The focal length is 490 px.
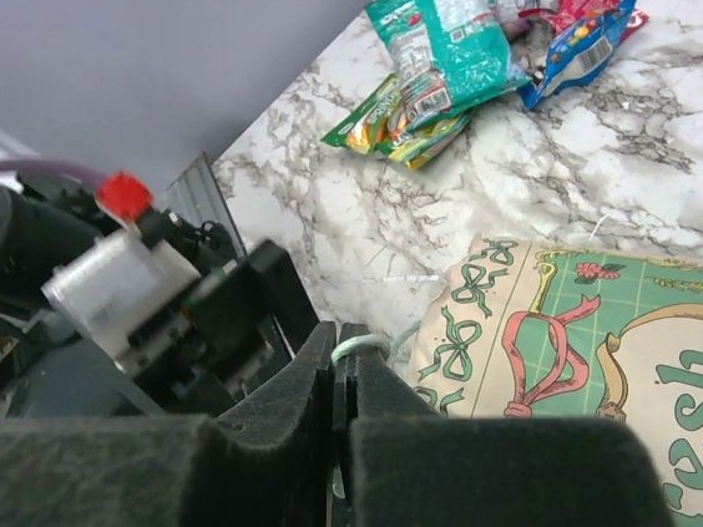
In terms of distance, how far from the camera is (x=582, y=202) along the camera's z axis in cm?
40.7

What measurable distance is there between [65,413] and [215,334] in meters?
0.61

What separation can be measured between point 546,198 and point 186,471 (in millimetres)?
442

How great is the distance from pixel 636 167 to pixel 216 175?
1.958 ft

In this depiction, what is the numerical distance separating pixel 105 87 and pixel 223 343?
0.59 m

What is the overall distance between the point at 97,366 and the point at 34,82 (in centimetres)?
40.9

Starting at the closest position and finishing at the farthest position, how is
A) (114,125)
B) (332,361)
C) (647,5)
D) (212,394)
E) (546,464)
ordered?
(546,464) → (332,361) → (212,394) → (647,5) → (114,125)

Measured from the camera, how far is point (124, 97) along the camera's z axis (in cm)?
72.8

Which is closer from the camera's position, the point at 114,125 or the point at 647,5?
the point at 647,5

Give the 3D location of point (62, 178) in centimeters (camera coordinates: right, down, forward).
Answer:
(-20.4, -6.0, 34.9)

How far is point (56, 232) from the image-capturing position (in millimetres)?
263

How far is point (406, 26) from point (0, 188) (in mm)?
420

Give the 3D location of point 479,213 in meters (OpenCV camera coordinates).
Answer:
(0.121, -0.047, 0.462)

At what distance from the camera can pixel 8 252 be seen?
24.0 cm

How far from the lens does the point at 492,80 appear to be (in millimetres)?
467

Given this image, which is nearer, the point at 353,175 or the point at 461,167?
the point at 461,167

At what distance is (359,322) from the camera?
0.49 meters

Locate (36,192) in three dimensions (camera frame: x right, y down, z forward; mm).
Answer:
(-214, -48, 336)

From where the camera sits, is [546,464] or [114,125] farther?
[114,125]

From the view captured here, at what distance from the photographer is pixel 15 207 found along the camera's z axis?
9.58 inches

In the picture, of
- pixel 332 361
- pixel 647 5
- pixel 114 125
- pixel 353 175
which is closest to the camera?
pixel 332 361

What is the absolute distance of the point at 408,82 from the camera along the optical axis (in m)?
0.51

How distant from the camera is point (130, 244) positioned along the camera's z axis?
20.7cm
